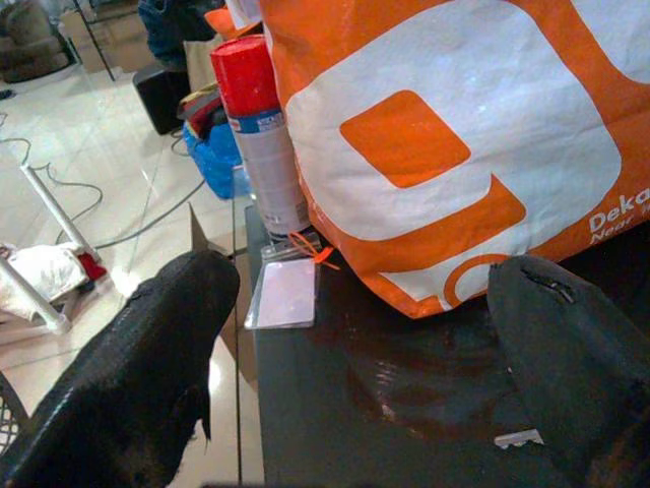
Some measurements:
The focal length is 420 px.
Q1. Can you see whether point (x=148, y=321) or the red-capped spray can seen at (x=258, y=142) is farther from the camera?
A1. The red-capped spray can seen at (x=258, y=142).

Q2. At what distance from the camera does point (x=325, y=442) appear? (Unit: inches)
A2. Approx. 10.9 inches.

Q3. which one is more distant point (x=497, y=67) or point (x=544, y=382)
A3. Point (x=497, y=67).

